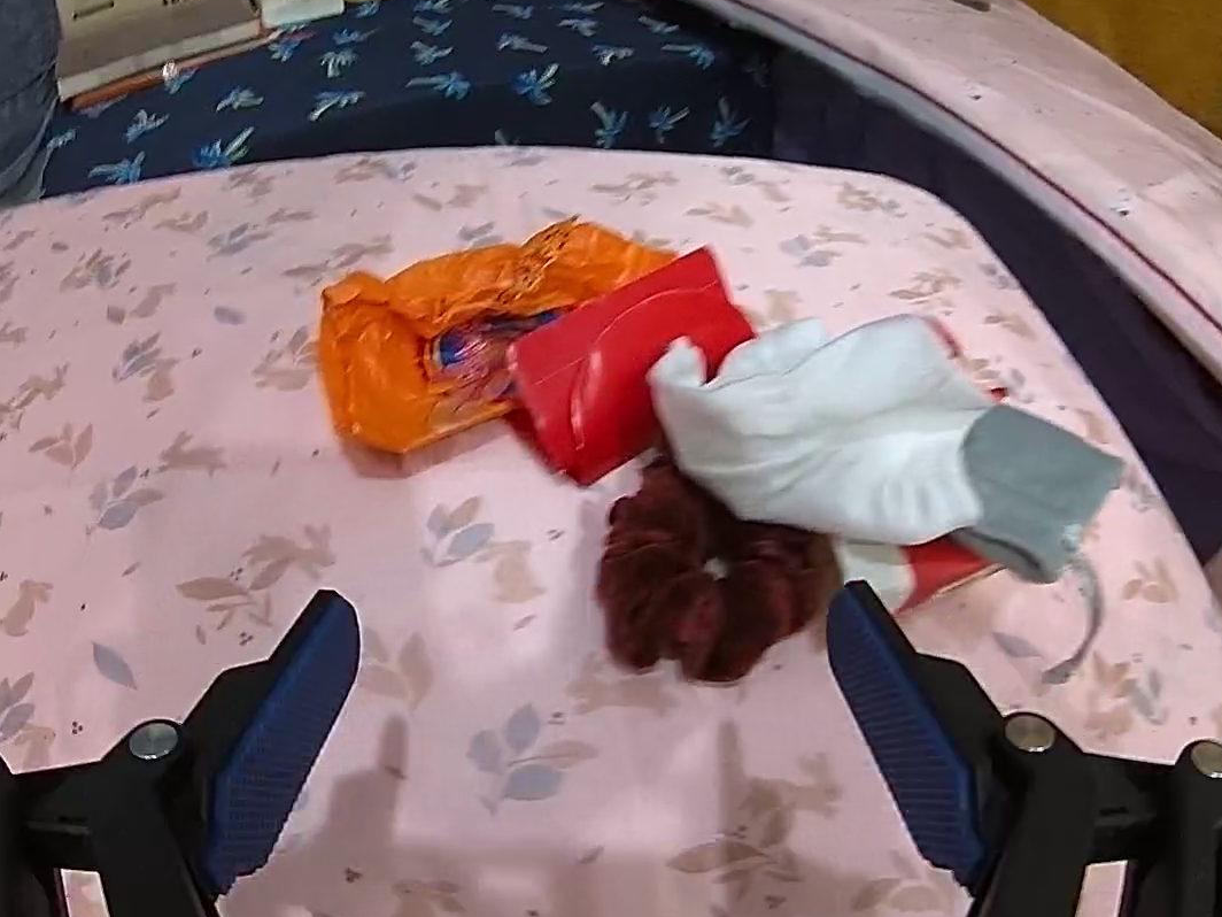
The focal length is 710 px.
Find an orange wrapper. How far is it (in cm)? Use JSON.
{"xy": [425, 340], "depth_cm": 26.3}
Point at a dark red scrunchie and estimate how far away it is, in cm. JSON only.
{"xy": [702, 584], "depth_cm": 18.4}
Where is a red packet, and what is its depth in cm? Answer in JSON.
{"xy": [627, 369], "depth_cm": 23.3}
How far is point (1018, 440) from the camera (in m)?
0.195
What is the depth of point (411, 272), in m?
0.279
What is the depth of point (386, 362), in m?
0.245
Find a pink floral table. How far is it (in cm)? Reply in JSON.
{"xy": [126, 515], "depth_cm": 20.4}
